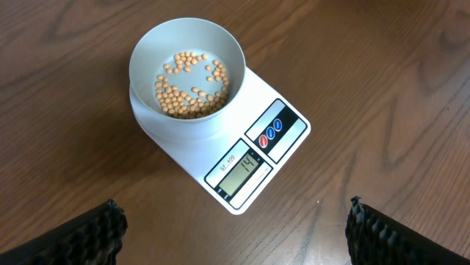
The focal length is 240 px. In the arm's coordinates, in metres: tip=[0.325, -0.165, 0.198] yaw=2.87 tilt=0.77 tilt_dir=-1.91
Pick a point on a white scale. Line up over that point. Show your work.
White scale: at (232, 149)
Spot straight below the gripper: (224, 211)
Offset right in the image ~ 0.007 m
Offset up in the image ~ 0.072 m
Image right, in the arm's axes = (cos(yaw), sin(yaw)) = (cos(2.87), sin(2.87)) = (-0.963, 0.268)
Image up, in the arm's axes = (-sin(yaw), cos(yaw)) = (-0.268, -0.963)
Move = offset right * image right + offset up * image up = 0.007 * (-0.963, 0.268) + 0.072 * (-0.268, -0.963) = (-0.026, -0.067) m
Target = tip + move = (0.325, -0.165) + (-0.026, -0.067) = (0.299, -0.232) m
Distance to move = sqrt((-0.026)**2 + (-0.067)**2) = 0.072 m
Lined up before the move (within 0.02 m)? 0.072 >= 0.02, so no
